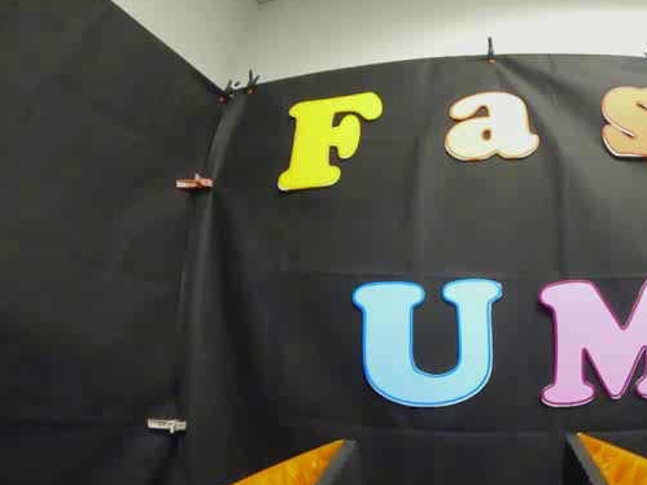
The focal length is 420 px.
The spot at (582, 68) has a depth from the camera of 89.1 cm.
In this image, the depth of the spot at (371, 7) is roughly 150.5 cm.
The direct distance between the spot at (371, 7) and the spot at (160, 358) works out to 164.1 cm.
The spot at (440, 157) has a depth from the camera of 95.0 cm.
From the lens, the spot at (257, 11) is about 184.0 cm away.
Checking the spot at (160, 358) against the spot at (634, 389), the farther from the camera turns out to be the spot at (160, 358).
